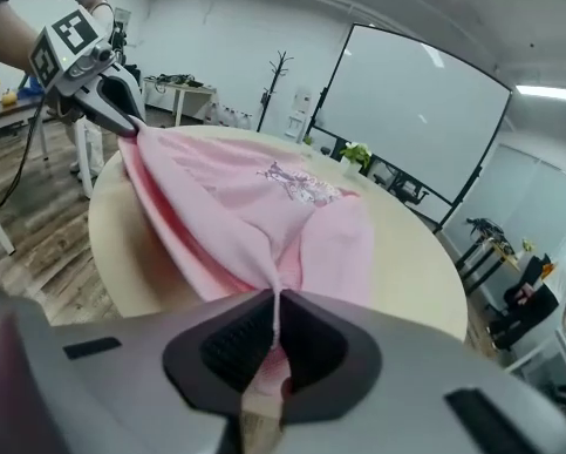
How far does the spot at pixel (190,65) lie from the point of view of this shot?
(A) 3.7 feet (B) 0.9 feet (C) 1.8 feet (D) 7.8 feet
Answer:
D
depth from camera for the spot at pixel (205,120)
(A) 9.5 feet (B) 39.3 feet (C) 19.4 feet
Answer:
A
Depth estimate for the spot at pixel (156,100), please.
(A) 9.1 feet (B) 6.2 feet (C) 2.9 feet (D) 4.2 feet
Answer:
A
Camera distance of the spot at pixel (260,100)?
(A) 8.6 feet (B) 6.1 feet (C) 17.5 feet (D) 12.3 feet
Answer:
A
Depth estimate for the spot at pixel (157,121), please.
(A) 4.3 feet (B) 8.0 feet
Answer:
B
